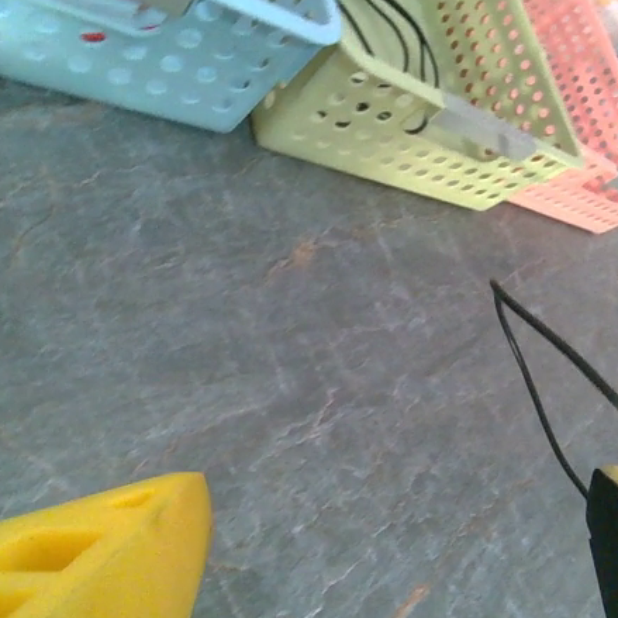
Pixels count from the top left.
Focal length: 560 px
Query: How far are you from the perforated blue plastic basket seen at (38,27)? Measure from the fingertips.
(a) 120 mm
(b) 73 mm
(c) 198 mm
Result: c
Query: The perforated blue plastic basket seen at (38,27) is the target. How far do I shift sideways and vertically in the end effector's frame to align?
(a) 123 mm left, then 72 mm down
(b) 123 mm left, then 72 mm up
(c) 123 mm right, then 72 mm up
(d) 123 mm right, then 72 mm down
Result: b
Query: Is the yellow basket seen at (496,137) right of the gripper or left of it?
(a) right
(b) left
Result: a
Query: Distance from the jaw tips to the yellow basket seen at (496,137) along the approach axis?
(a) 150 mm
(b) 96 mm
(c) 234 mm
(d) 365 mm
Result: c
